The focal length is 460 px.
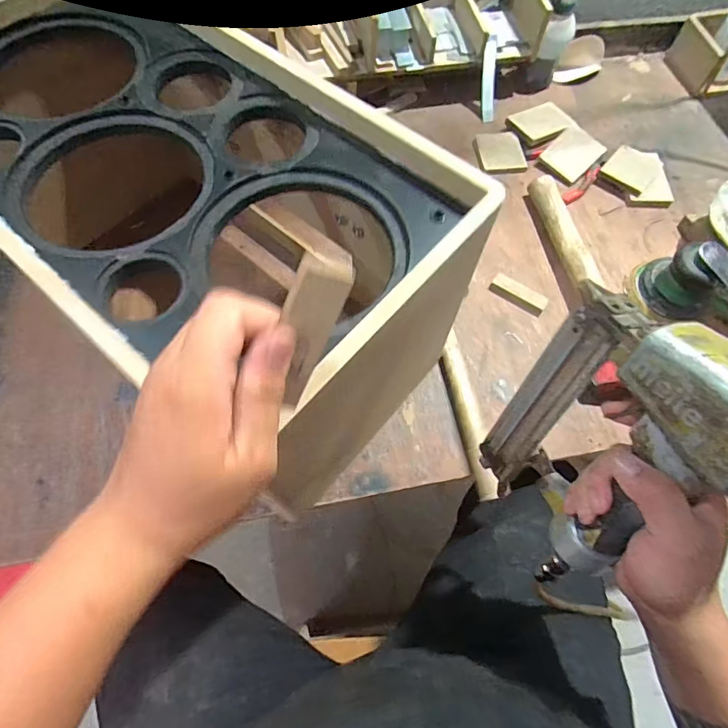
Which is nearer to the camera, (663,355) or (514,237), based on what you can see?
(663,355)

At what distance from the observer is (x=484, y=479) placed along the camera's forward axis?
52.1 centimetres

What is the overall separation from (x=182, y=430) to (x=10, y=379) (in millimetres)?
540

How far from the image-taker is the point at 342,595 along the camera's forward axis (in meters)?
0.917

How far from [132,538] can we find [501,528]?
0.445 metres

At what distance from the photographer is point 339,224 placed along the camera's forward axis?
52.4 cm

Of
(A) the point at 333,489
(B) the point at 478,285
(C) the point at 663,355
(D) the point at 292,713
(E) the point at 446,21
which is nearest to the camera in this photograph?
(C) the point at 663,355

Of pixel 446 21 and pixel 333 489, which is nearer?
pixel 333 489

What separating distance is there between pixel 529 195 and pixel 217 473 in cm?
67.0

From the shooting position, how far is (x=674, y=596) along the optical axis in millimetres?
286

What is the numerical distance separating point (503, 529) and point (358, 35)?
75.5 cm

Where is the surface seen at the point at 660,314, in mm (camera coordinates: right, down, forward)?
(413, -69, 635)

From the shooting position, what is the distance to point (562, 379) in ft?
1.174

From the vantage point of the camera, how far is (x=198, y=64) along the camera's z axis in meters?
0.437

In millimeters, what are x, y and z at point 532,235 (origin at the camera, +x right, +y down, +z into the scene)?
(255, -195, 684)

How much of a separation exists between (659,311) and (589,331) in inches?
15.78

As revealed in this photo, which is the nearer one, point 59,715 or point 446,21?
point 59,715

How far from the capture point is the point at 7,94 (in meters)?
0.467

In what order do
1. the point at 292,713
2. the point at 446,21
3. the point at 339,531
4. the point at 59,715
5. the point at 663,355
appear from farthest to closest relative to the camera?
the point at 339,531 > the point at 446,21 > the point at 292,713 > the point at 663,355 > the point at 59,715

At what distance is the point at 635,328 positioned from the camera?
289 millimetres

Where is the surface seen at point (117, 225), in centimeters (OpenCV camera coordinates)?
(-36.8, -20.8, 67.5)

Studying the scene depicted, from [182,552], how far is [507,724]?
0.246m

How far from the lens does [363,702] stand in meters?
0.336
